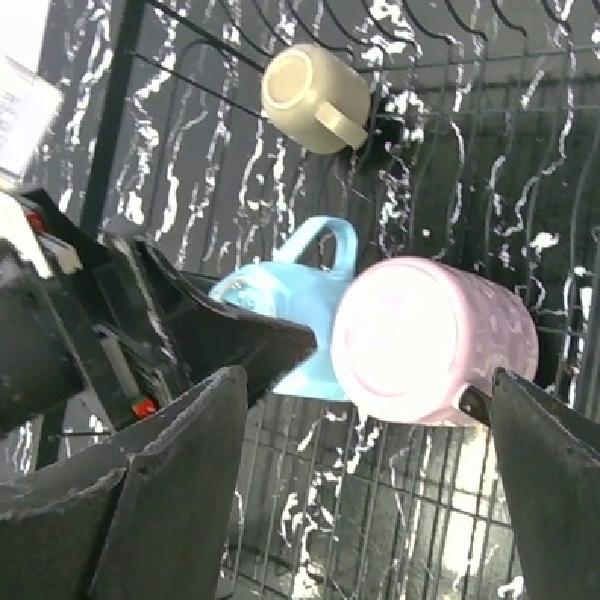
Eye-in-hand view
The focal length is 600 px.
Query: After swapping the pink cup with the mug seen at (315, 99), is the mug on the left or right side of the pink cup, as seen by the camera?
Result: right
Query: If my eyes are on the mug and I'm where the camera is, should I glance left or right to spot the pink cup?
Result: right
